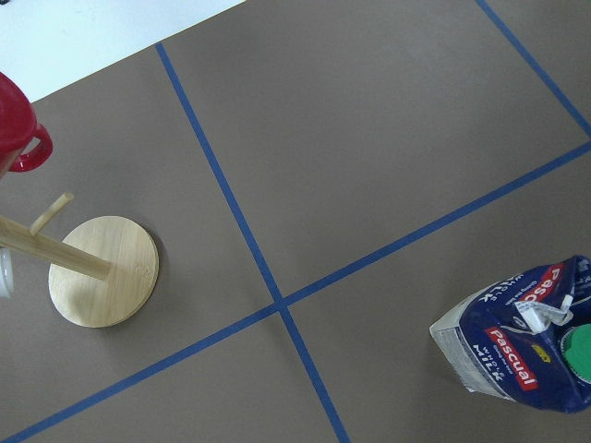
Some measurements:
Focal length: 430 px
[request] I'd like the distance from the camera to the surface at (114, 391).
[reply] It's 45.5 cm away.
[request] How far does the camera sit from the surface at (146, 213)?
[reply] Close to 51.4 cm.
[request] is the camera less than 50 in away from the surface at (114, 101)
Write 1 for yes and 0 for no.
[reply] 1
